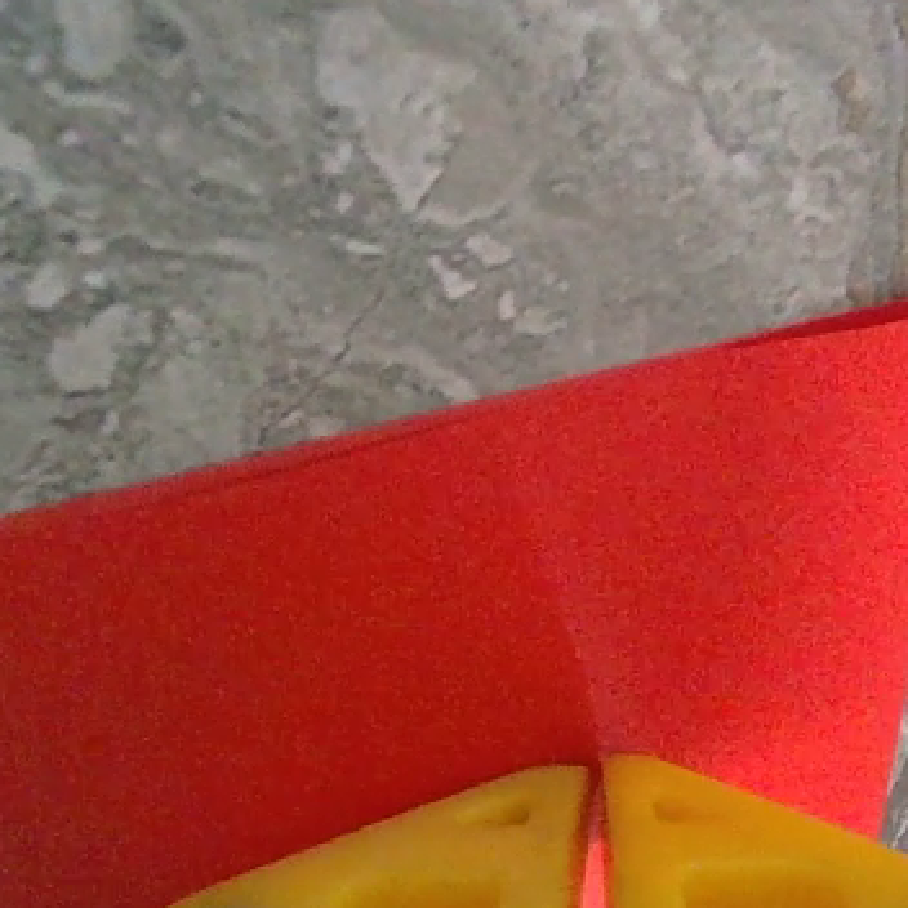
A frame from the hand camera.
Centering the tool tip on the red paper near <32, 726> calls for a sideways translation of 3.5 cm left.
